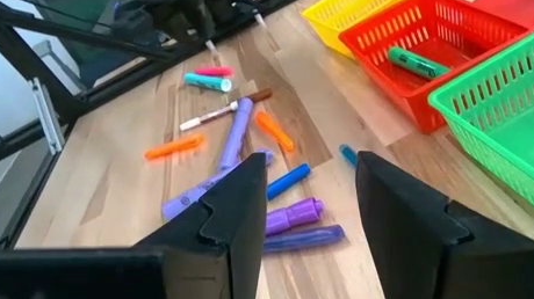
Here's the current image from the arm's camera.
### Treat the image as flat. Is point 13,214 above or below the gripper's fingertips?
Point 13,214 appears below the gripper's fingertips in the image.

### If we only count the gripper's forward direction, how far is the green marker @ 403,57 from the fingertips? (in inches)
11.3 inches from the fingertips.

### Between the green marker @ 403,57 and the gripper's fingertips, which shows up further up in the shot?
The green marker @ 403,57 is further up in the shot.

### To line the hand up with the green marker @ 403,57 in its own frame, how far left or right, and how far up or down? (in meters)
It's 0.117 meters right and 0.039 meters down in the gripper's frame.

